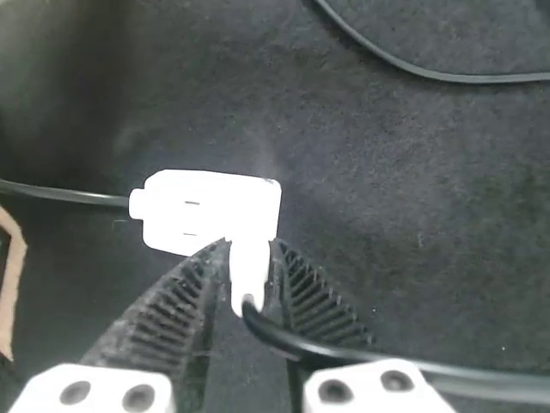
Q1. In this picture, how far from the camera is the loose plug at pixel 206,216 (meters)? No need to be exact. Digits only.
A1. 0.14

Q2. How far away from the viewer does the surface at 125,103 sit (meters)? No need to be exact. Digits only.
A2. 0.15

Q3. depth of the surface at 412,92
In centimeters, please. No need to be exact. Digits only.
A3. 14

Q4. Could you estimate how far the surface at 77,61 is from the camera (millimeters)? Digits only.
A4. 143

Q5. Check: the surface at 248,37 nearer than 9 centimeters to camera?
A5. no

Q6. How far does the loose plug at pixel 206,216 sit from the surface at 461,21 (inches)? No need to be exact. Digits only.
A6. 4

